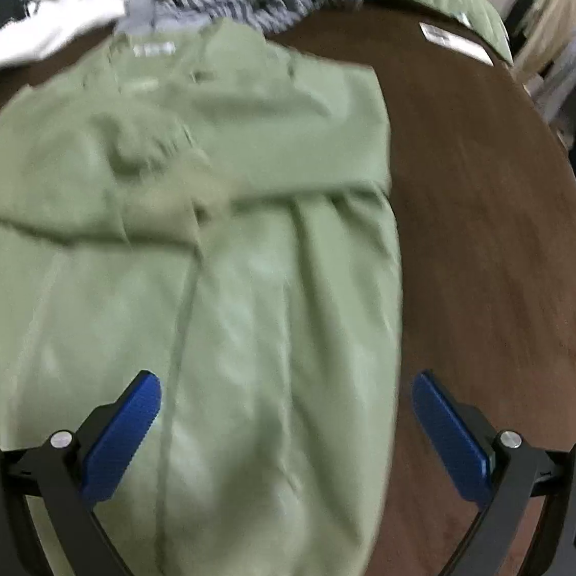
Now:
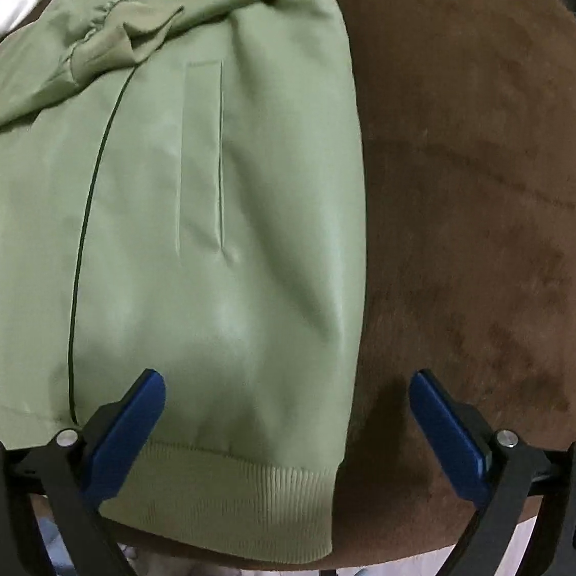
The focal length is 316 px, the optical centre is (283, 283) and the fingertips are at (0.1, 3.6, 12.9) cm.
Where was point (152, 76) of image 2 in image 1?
[221, 280]
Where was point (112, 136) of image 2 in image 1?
[187, 355]
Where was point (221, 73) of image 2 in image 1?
[290, 303]
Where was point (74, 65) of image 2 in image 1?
[128, 222]
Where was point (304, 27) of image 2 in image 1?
[367, 262]
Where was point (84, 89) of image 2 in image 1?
[135, 250]
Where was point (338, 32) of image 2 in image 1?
[396, 283]
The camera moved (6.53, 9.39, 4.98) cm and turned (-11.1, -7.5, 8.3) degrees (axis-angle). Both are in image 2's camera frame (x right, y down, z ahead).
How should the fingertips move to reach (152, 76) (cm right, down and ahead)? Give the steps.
Same point in image 1: (221, 280)
Lens distortion: too large to triangulate
Depth ≈ 15.8 cm
Right of the camera ≈ -8.4 cm
Down from the camera ≈ -13.4 cm
From the fingertips = (right, down, depth) − fingertips = (-8.4, -13.4, 15.8) − (0.1, 3.6, 12.9) = (-8.5, -17.0, 2.9) cm
Between the fingers? no
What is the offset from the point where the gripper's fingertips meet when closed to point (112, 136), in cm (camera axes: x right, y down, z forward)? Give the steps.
Same point in image 1: (187, 355)
Lens distortion: too large to triangulate
Depth ≈ 14.7 cm
Right of the camera ≈ -9.8 cm
Down from the camera ≈ -8.4 cm
From the fingertips = (right, down, depth) − fingertips = (-9.8, -8.4, 14.7) − (0.1, 3.6, 12.9) = (-9.9, -12.0, 1.8) cm
Between the fingers? no
